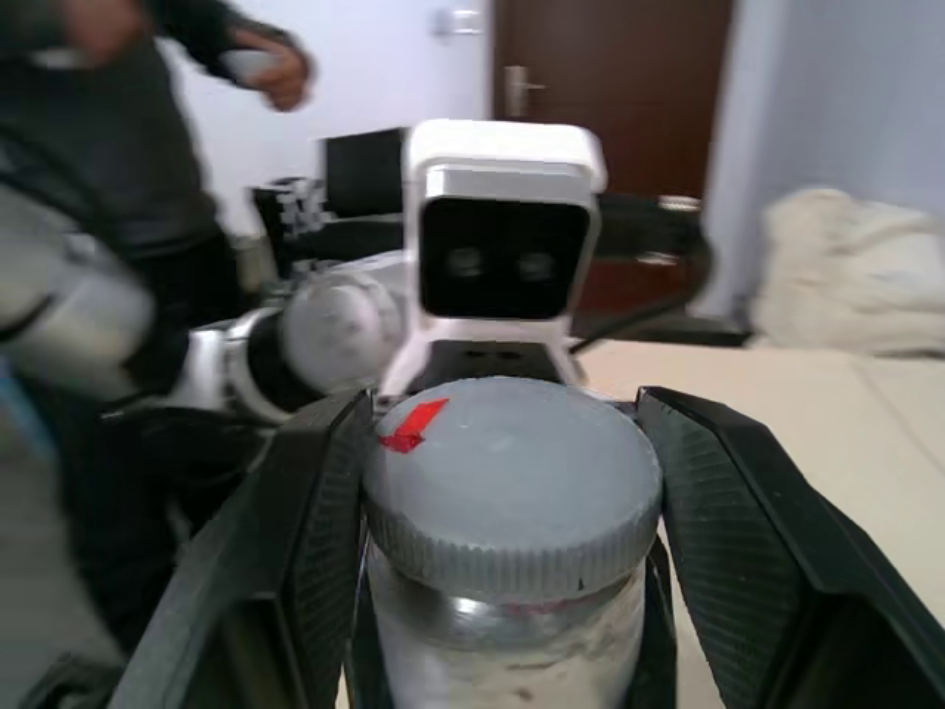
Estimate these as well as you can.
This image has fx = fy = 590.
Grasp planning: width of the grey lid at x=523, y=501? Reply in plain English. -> Just about 41 mm.
